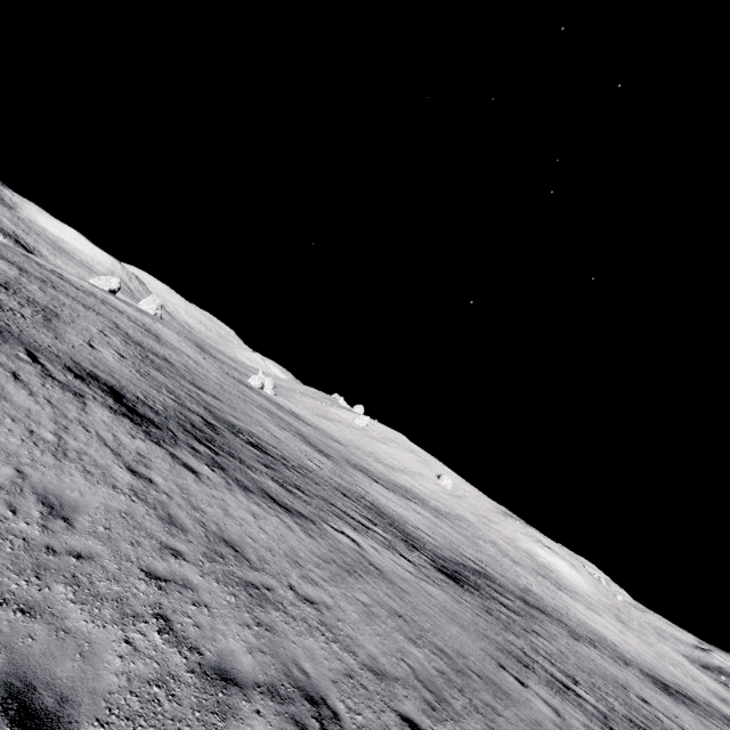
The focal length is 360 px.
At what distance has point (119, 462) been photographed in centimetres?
1000

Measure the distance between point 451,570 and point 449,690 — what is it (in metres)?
16.0

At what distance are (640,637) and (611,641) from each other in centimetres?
2860

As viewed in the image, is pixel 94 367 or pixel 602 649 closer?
pixel 94 367

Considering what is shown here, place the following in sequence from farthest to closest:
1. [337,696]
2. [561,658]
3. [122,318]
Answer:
[122,318]
[561,658]
[337,696]

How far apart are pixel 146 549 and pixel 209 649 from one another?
2.48 m

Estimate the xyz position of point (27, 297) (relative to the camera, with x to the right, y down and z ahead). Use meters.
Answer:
(-21.50, -4.33, 23.28)

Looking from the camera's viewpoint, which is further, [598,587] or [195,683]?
[598,587]

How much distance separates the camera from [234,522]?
10.8m

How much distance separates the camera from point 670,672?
46844 millimetres

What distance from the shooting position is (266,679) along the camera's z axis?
600cm

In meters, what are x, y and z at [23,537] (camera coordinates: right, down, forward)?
(-5.33, 2.70, 5.70)

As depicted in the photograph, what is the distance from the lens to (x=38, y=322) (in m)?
19.0

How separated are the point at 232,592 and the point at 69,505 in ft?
11.9

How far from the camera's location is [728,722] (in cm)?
3738

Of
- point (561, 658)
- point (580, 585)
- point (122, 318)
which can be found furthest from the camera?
point (580, 585)

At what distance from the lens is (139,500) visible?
8820 mm

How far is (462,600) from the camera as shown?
18531mm

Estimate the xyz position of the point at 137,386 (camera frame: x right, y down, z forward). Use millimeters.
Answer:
(-12079, 1120, 19375)

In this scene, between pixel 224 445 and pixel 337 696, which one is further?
pixel 224 445

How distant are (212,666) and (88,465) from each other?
5.88 meters

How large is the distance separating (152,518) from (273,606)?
11.2 feet

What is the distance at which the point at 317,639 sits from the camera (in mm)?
7895
